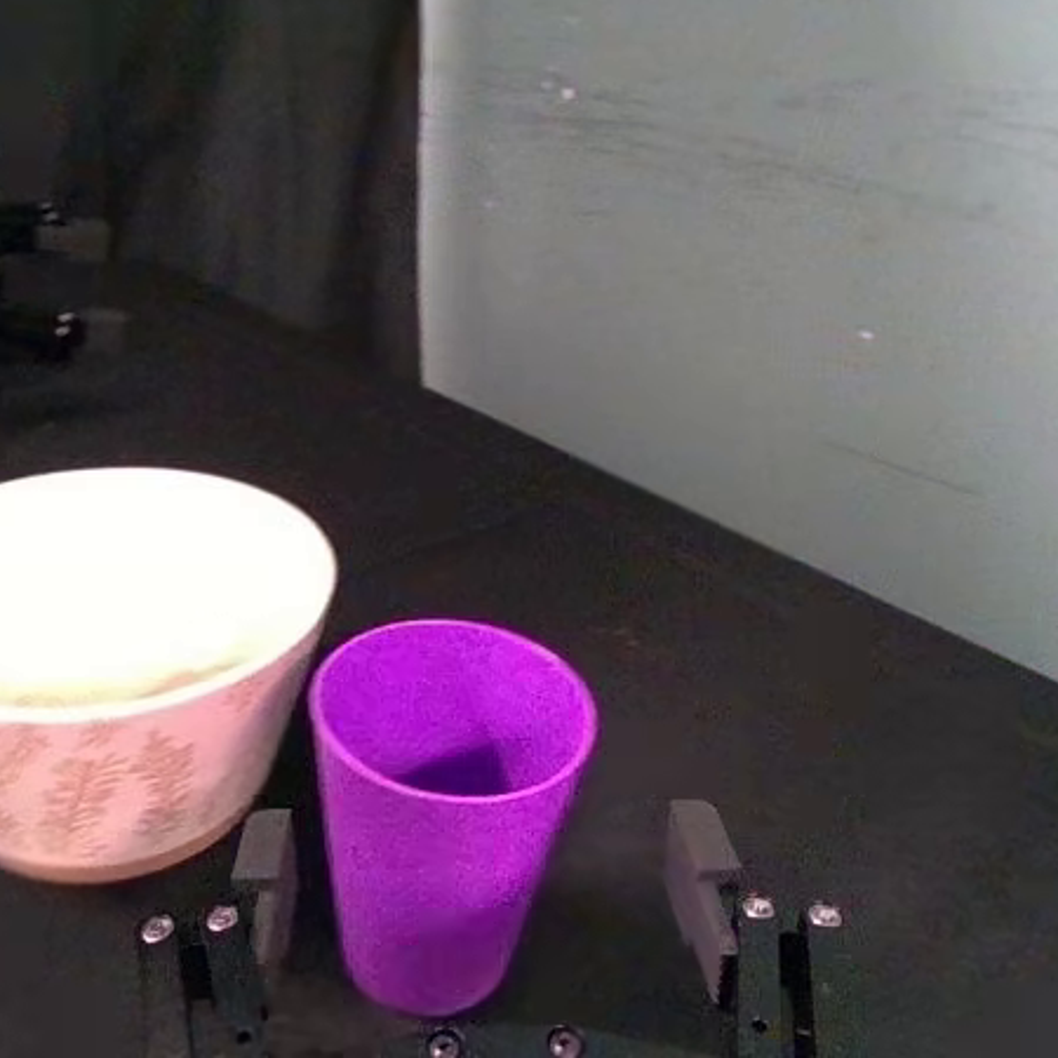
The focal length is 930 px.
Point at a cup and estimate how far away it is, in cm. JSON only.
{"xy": [454, 800], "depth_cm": 18.0}
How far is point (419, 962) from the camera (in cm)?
21.2
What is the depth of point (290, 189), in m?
0.946
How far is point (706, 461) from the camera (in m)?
0.814
